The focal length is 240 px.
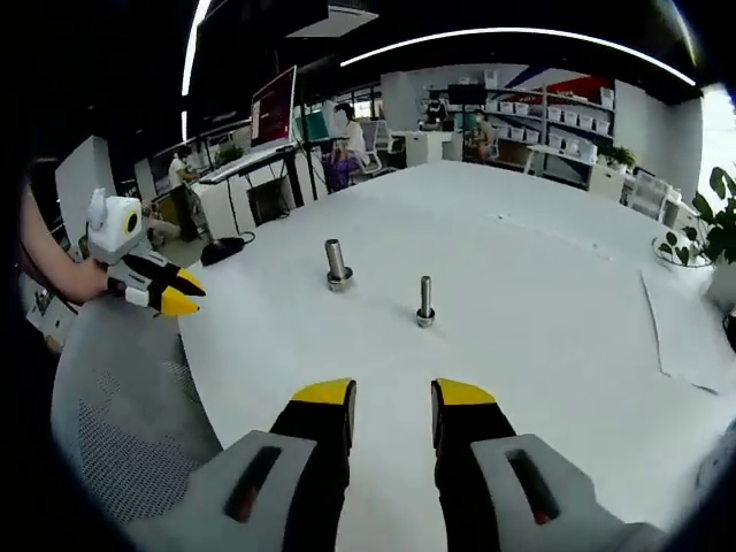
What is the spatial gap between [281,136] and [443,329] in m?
0.68

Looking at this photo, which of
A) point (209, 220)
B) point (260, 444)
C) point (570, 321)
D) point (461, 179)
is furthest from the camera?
point (209, 220)

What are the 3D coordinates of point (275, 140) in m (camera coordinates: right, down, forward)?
(-0.334, -0.416, 0.617)

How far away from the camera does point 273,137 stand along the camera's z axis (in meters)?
0.62

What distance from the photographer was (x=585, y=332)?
21.1 centimetres

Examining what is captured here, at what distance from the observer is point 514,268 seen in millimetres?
327

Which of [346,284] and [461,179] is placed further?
[461,179]

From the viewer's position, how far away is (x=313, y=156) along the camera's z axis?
6.722 feet

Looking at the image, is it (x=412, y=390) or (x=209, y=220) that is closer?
(x=412, y=390)

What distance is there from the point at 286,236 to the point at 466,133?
12.673ft

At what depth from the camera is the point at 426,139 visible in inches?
115.91

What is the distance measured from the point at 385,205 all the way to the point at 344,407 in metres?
0.55

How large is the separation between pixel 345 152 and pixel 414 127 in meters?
3.25

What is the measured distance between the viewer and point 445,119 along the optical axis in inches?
155.73

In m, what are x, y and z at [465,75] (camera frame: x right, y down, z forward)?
(1.728, -4.222, 3.620)

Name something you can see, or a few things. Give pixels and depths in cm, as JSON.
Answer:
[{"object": "white table", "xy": [552, 345], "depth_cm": 21.0}, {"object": "thin threaded stud", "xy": [426, 297], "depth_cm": 23.9}, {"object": "small metal washer", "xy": [426, 321], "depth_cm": 25.5}]

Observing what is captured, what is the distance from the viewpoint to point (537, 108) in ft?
10.30

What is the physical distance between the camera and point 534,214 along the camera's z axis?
0.49m
